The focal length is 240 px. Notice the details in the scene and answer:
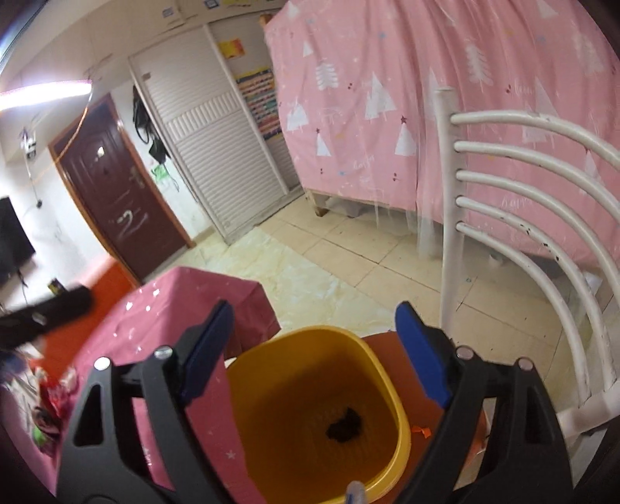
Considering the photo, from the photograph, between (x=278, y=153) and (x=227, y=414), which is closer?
(x=227, y=414)

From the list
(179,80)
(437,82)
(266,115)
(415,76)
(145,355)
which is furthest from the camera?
(266,115)

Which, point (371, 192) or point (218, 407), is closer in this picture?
point (218, 407)

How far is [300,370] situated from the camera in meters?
0.315

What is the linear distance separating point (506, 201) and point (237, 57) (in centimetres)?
223.6

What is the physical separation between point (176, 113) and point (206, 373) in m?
2.036

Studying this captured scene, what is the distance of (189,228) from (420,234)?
228.8cm

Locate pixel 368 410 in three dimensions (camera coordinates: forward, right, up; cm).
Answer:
(31.7, 8.9, -27.3)

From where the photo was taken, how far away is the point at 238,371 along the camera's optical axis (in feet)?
0.888

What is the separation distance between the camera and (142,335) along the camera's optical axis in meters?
0.203

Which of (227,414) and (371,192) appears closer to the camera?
(227,414)

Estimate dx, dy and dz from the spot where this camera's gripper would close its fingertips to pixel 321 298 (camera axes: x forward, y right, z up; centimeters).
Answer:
(104.8, 3.4, -23.3)

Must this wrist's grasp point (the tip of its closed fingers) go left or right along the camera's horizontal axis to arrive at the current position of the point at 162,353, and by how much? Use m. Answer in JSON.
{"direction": "left", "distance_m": 0.055}

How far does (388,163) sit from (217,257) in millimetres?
1611

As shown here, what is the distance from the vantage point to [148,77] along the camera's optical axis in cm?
118.1

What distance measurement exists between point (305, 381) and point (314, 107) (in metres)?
1.313

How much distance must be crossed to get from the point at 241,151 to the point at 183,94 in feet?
2.418

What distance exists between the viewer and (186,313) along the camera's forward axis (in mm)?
251

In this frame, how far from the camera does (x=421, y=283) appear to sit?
3.288 feet

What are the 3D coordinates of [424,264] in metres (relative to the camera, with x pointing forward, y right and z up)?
(1.078, 0.537, -0.096)

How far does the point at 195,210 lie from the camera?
2.323 m

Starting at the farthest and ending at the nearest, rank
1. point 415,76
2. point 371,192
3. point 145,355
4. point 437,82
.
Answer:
point 371,192 > point 415,76 > point 437,82 > point 145,355

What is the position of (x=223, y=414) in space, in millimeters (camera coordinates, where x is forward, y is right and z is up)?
(181, -91, -170)

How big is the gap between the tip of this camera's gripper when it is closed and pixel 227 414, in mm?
172

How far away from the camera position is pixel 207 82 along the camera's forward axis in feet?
4.869

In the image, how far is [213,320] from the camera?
0.092 m

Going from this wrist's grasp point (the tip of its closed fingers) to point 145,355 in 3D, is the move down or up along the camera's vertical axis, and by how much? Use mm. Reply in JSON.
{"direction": "down", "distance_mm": 75}
